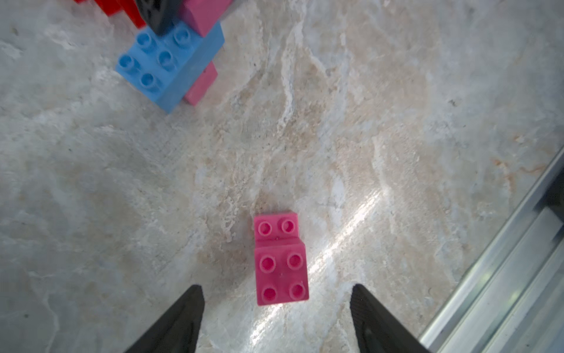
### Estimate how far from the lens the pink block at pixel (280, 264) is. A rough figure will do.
Approx. 5 inches

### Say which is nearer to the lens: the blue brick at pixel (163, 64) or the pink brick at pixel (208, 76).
The blue brick

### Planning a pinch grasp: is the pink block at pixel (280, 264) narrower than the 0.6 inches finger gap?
Nope

